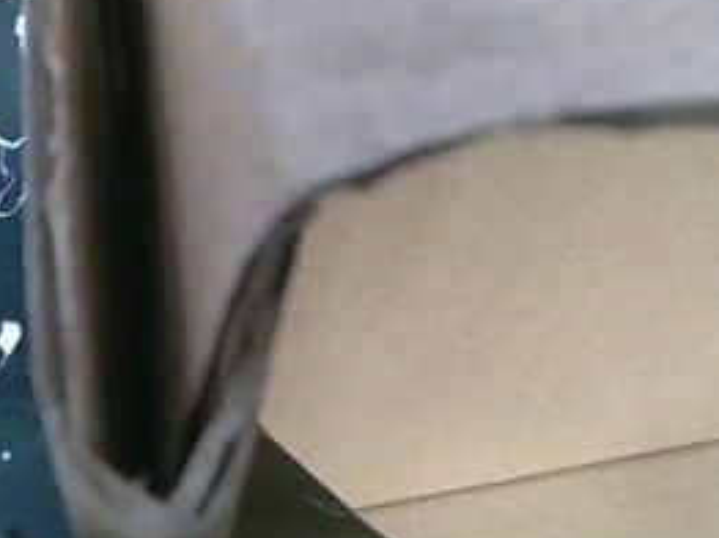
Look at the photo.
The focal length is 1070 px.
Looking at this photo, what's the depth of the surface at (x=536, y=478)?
20.5 centimetres.
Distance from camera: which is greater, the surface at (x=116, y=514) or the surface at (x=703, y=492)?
The surface at (x=703, y=492).
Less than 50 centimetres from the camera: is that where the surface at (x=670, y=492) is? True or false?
True.
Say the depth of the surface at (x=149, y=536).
5.6 centimetres.
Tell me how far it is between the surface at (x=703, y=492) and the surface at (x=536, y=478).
3.1 centimetres.
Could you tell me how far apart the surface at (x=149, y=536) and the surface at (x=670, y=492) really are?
16.8 centimetres.
